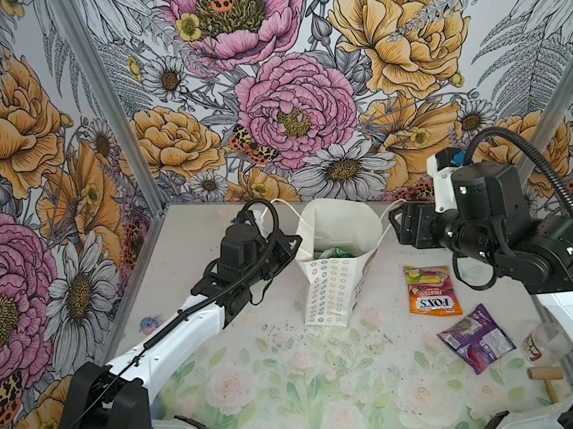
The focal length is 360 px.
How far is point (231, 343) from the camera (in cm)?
92.8
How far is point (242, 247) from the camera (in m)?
0.62
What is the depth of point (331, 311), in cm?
92.2
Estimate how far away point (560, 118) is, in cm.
98.9
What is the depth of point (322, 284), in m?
0.82
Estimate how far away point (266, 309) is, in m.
0.99
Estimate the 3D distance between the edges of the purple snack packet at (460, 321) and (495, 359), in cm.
11.5
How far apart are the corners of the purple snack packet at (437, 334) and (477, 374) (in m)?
0.12
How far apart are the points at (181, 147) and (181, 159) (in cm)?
3.9
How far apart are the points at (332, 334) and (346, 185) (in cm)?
51.1
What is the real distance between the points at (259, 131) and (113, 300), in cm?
63.4
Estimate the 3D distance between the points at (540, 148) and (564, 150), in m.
0.08
